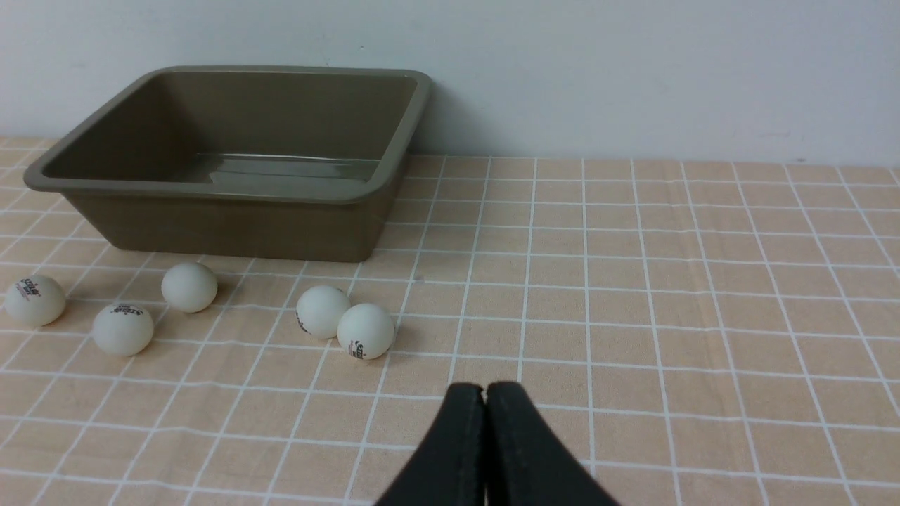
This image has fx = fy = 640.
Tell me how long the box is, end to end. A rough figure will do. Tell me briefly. At full length, the box measures close to 300 millimeters.
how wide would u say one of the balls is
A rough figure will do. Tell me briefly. One of the balls is roughly 40 millimeters across.
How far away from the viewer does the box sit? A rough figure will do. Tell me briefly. Measured from the camera, the box is 487 millimeters away.
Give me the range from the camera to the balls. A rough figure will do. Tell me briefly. Measured from the camera, the balls are 442 millimeters away.
